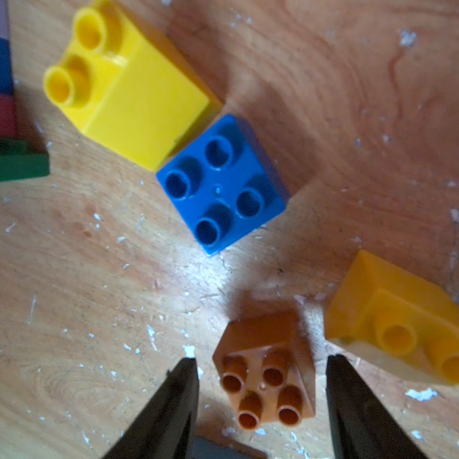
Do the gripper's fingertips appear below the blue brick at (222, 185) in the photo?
Yes.

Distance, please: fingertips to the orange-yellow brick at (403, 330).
The gap is 52 millimeters.

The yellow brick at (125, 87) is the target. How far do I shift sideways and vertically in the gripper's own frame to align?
The gripper should go 39 millimeters left and 87 millimeters up.

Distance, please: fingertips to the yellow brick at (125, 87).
The gap is 97 millimeters.

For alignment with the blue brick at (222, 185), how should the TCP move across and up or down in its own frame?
Aligning the claw with the blue brick at (222, 185) in the gripper's frame takes 13 millimeters left and 62 millimeters up.

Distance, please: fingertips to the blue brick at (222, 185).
The gap is 65 millimeters.

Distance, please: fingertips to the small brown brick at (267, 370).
The gap is 3 millimeters.

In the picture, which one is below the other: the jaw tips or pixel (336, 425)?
In the picture, pixel (336, 425) is below the jaw tips.

